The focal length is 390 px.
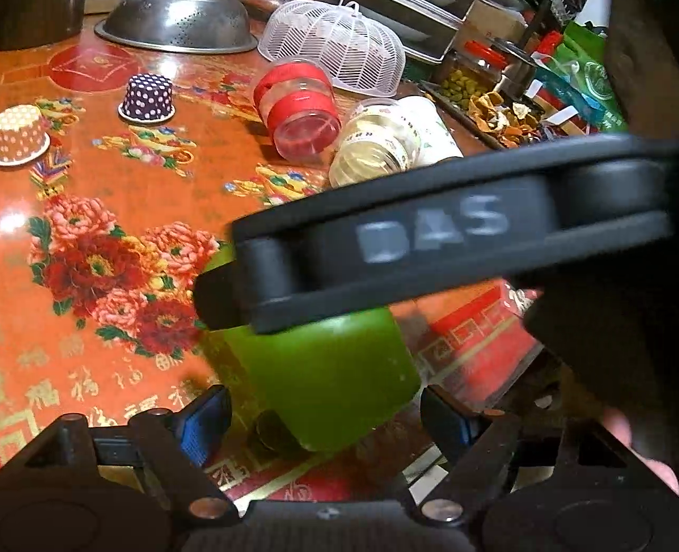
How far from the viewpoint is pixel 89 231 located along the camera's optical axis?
0.20m

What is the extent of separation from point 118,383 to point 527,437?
0.532ft

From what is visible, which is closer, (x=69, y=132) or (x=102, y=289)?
(x=102, y=289)

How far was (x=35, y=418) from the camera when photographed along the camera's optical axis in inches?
4.81

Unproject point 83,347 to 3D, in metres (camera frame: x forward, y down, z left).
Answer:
(0.154, 0.032, 0.120)

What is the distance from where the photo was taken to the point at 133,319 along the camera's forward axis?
175 mm

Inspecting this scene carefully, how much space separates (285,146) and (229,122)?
77 mm

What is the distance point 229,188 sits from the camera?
270mm

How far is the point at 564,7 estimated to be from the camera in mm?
849

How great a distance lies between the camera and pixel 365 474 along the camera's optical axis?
17.2cm

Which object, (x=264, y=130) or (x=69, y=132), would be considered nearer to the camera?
(x=69, y=132)

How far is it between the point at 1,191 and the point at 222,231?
0.16m

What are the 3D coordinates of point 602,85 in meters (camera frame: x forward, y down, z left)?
(0.810, -0.536, -0.728)

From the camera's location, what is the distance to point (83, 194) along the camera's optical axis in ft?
0.70

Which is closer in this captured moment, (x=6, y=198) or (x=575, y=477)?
(x=575, y=477)

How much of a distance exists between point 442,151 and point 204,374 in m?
0.28

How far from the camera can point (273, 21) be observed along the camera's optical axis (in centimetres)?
47.9

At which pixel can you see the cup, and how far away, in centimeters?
[331,377], 13.2 centimeters
